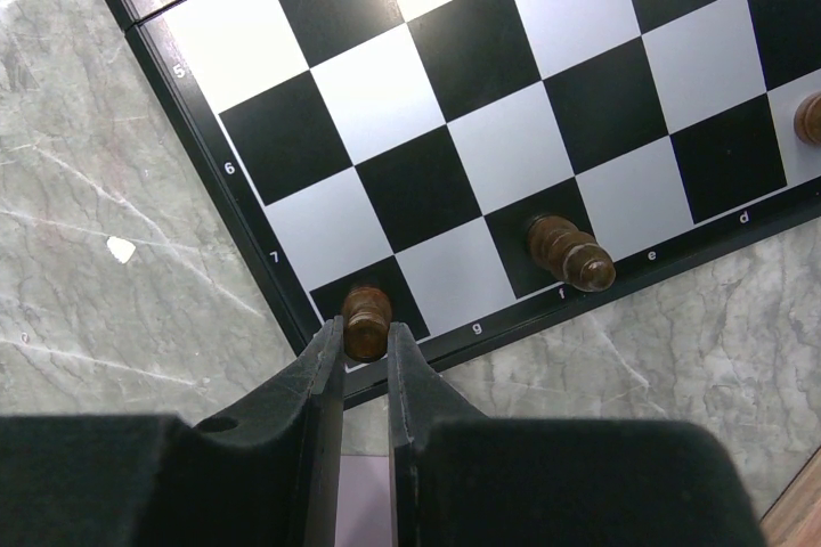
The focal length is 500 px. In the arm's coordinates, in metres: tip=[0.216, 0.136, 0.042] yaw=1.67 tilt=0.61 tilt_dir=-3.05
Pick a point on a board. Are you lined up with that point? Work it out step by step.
Board: pixel (399, 124)
Going straight down, the gripper lands at: (367, 333)
Offset right in the picture ≈ 0.010 m
Offset up in the picture ≈ 0.061 m
Picture right, in the arm's axes = (cos(yaw), sin(yaw)) = (cos(1.67), sin(1.67)) = (-0.099, 0.995)
Picture up, in the arm's axes = (-sin(yaw), cos(yaw)) = (-0.995, -0.099)
Move = offset right × picture right + offset up × picture up = 0.010 × (-0.099, 0.995) + 0.061 × (-0.995, -0.099) = (-0.062, 0.004) m
Target = tip + move = (0.216, 0.136) + (-0.062, 0.004) = (0.154, 0.140) m
Distance to move = √((-0.062)² + 0.004²) = 0.062 m
Lined up (within 0.02 m)? 0.062 ≥ 0.02, so no
